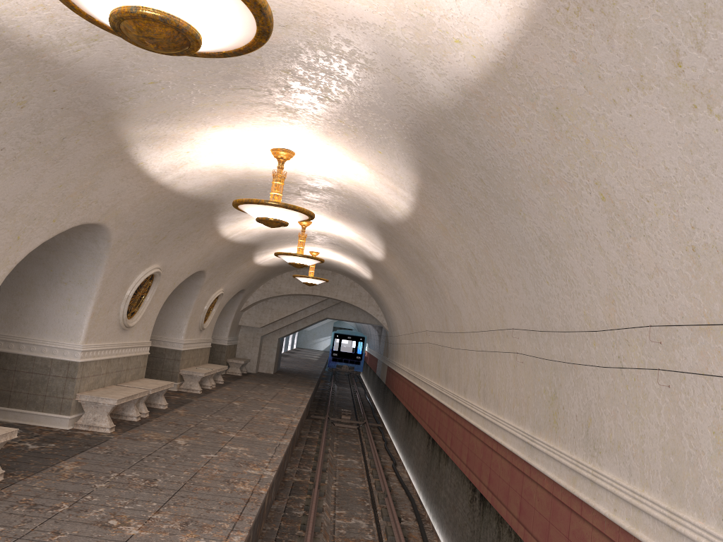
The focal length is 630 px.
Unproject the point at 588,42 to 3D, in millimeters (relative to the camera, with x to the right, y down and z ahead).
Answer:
(1002, -1008, 2763)

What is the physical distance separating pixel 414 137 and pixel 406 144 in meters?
0.31

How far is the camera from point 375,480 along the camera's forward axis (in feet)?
41.6

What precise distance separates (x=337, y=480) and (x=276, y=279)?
33.1ft

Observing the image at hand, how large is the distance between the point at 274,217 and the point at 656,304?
489cm

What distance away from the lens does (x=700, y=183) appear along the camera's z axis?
264 cm

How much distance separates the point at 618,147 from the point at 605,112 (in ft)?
0.63

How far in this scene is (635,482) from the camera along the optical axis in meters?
3.72

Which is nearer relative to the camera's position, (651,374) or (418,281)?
(651,374)

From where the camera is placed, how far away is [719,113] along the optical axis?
92.1 inches

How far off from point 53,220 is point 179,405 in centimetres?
679

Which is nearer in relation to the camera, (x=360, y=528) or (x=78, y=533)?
(x=78, y=533)

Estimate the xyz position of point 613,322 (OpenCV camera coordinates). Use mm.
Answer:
(1573, 324, 3913)

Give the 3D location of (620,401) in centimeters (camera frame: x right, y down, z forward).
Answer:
(163, 82, 395)

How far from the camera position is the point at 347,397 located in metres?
30.2

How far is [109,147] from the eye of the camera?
6382 millimetres

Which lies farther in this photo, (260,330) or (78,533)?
(260,330)

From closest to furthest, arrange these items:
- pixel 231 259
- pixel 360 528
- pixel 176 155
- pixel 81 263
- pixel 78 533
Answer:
1. pixel 78 533
2. pixel 176 155
3. pixel 81 263
4. pixel 360 528
5. pixel 231 259

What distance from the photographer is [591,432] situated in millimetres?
4401

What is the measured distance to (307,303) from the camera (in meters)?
22.8

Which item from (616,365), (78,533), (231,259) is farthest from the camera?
(231,259)

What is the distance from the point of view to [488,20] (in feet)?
10.6

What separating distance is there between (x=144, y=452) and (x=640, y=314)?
269 inches
